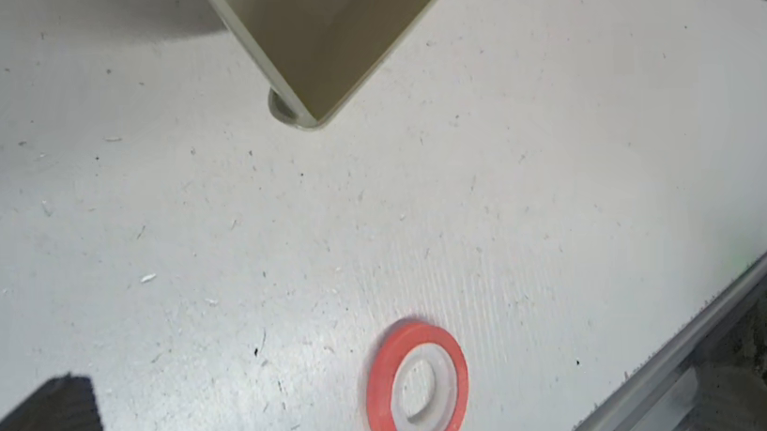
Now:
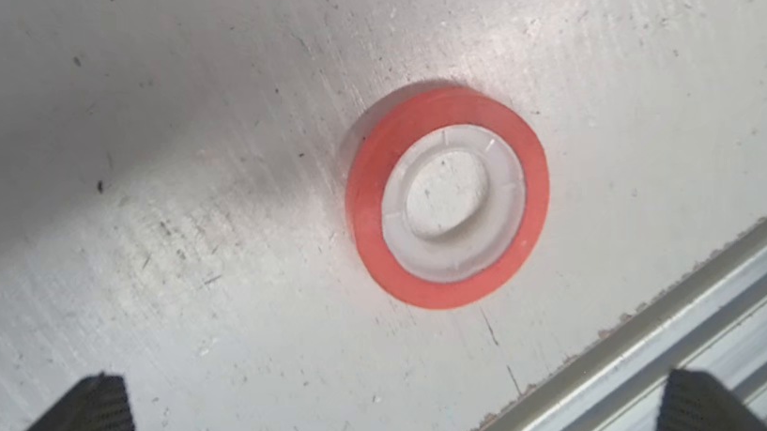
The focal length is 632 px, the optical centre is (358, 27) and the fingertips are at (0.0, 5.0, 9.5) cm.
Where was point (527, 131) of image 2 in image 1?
[459, 353]
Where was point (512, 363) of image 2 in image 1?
out of view
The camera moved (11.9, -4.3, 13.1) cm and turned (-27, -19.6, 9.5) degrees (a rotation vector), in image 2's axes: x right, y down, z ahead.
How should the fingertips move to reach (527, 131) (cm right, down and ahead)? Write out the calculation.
Match in image 1: (459, 353)
Lens distortion: small
With the camera's turn undone = (459, 353) rotated by (27, 19.6, -9.5) degrees = (710, 8)
Parallax in x = 710 - 527 = 183 px
Pixels from centre = 710 - 358 = 352 px
Depth = (focal length × move right - pixels from centre × move ahead) / parallax = (632 × 11.9 - 352 × 13.1) / 183 = (7520.8 - 4611.2) / 183 = 2909.6 / 183 = 15.9 cm
Right of the camera ≈ 4.2 cm
Down from the camera ≈ 2.4 cm
From the fingertips = (right, down, depth) - fingertips = (4.2, 2.4, 15.9) - (0.0, 5.0, 9.5) = (4.2, -2.6, 6.4) cm
If I closed now, would that point be between the fingertips? no
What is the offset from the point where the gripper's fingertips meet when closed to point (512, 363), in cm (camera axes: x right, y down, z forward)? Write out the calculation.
Match in image 1: out of view, so can't triangulate
Depth by eye ≈ 18.4 cm
Right of the camera ≈ 4.4 cm
Down from the camera ≈ 9.1 cm
From the fingertips = (right, down, depth) - fingertips = (4.4, 9.1, 18.4) - (0.0, 5.0, 9.5) = (4.4, 4.1, 8.9) cm
If I closed now, would that point be between the fingertips? no
